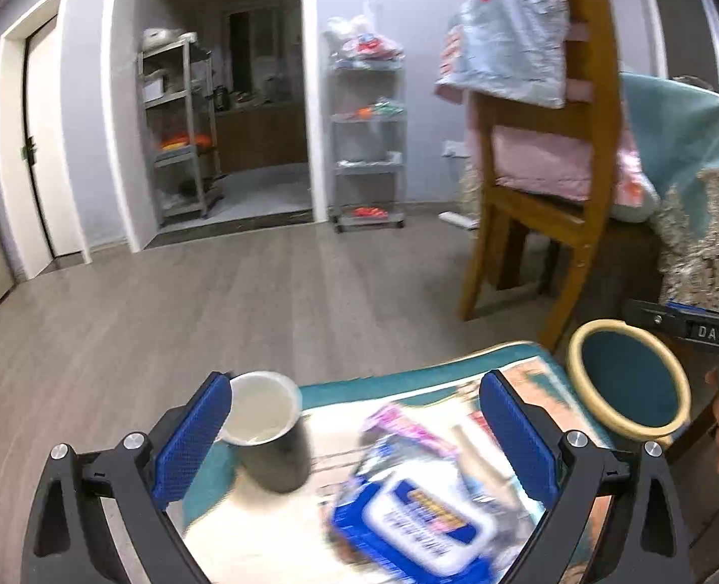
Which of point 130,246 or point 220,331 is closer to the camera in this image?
point 220,331

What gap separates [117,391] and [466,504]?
901 millimetres

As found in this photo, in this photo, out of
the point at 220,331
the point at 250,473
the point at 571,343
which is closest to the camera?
the point at 250,473

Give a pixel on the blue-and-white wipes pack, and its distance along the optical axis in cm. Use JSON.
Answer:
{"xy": [424, 519], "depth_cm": 18.9}

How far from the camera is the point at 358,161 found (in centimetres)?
150.1

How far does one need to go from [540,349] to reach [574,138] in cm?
37.7

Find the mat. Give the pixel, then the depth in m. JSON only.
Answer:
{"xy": [410, 379], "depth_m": 0.408}

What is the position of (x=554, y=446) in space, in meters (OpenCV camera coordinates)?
(0.052, 0.042, 0.064)

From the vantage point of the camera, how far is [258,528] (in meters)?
0.23

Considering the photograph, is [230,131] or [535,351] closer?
[535,351]

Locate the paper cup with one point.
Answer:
[269, 430]

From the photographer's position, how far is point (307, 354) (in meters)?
0.80

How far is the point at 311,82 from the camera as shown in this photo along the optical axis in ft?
4.12

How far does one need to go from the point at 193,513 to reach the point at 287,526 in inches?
4.15

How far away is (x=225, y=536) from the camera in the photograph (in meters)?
0.22

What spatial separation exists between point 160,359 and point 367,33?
1.50 m

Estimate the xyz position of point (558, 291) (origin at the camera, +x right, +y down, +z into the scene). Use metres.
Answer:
(0.763, -0.002, 1.011)

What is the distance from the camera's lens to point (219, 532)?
8.65 inches

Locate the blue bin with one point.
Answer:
[628,374]

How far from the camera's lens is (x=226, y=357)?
78.5 centimetres

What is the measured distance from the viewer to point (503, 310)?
93.5cm
